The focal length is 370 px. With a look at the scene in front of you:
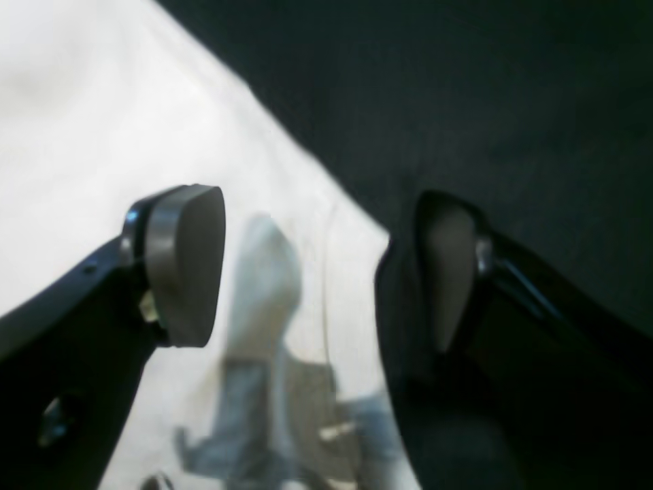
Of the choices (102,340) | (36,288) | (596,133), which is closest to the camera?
(102,340)

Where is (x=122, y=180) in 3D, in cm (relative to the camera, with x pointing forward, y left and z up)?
(15.5, 8.7, 2.7)

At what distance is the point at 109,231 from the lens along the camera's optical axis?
155 mm

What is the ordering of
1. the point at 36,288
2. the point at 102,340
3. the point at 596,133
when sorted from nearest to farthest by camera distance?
the point at 102,340 → the point at 596,133 → the point at 36,288

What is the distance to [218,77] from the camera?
15.1 centimetres

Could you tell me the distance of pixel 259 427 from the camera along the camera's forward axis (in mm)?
135

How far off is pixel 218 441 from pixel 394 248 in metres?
0.097

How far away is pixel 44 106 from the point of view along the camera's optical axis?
16.8cm

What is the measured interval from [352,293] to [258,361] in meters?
0.043

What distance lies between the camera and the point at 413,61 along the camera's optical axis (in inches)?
5.30

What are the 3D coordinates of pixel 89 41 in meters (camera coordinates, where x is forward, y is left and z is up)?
(0.167, 0.109, 0.093)

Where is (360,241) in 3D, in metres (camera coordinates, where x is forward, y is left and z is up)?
(0.133, -0.012, 0.001)

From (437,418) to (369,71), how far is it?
12.4 centimetres

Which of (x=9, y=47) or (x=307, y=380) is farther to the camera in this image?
(x=9, y=47)

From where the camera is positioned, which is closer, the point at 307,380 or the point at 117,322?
the point at 117,322

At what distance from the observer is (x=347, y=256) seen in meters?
0.134

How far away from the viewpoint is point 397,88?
5.32 inches

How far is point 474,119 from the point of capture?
0.129 metres

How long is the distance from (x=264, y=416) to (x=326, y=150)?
0.100 meters

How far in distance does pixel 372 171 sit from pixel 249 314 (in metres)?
0.069

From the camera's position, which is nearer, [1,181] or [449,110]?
[449,110]

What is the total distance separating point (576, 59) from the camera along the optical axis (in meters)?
0.124

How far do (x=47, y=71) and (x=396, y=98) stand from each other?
16.3cm
